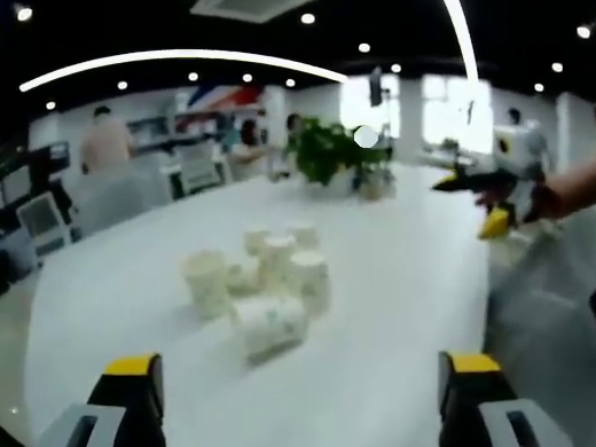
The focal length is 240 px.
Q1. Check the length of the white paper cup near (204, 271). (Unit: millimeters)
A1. I'd say 99 millimeters.

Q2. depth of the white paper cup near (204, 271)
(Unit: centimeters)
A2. 32.4 centimeters.

